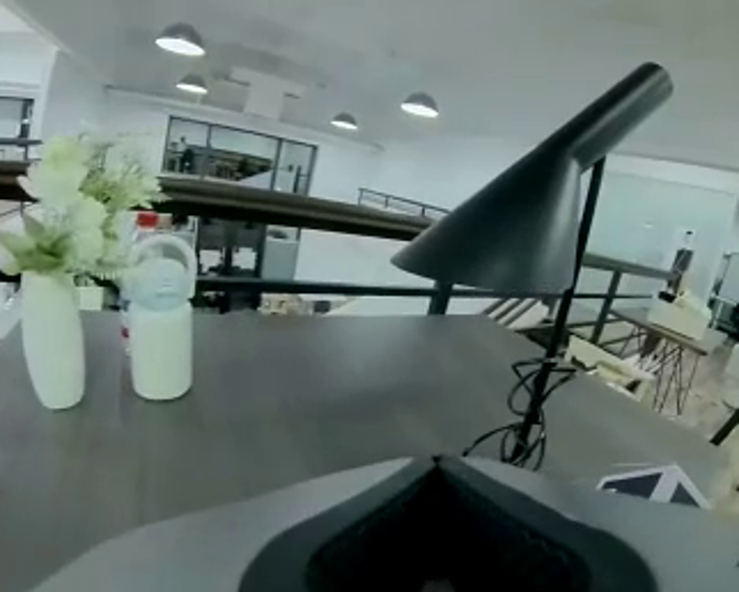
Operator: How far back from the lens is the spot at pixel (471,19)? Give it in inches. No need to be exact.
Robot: 119 in
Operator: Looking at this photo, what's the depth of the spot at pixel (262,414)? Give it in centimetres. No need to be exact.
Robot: 48 cm
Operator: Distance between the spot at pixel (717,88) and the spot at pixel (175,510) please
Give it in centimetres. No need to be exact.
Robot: 430 cm
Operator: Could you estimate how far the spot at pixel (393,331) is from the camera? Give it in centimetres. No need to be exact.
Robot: 84 cm
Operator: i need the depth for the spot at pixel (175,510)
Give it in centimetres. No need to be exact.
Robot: 30 cm
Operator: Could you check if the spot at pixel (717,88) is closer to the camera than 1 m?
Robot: No
